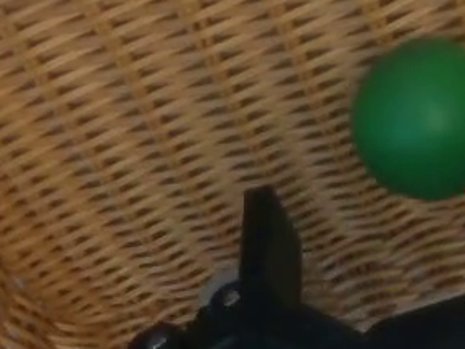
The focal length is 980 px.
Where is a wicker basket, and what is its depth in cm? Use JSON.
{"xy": [57, 71], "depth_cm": 29.5}
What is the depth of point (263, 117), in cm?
30.6
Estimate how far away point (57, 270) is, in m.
0.34
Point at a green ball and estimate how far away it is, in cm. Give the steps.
Location: (427, 118)
Opposite edges: (427, 39), (427, 199)
Size in pixels = 199 - 39 = 160 px
True size ≈ 4.3 cm
Depth = focal length × true size / size in pixels = 980 × 4.3 / 160 = 26.3 cm
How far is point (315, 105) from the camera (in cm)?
30.4
